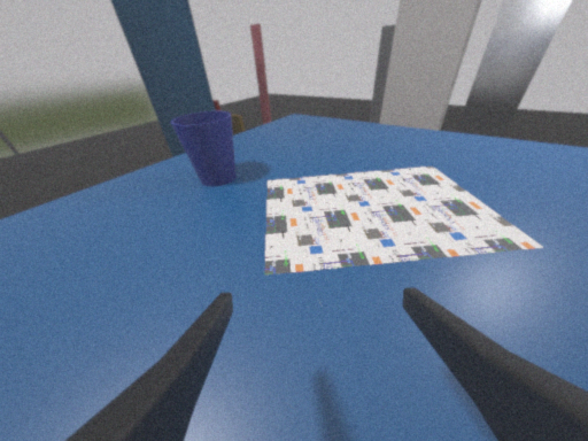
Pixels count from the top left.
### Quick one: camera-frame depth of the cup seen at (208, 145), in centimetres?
34.1 cm

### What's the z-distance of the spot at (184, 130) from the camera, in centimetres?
32.5 cm

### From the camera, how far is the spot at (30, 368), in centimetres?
17.3 cm

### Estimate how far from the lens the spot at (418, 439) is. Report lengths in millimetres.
130 mm

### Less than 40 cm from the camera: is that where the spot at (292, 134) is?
no

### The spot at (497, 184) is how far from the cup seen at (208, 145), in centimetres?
44.6 cm

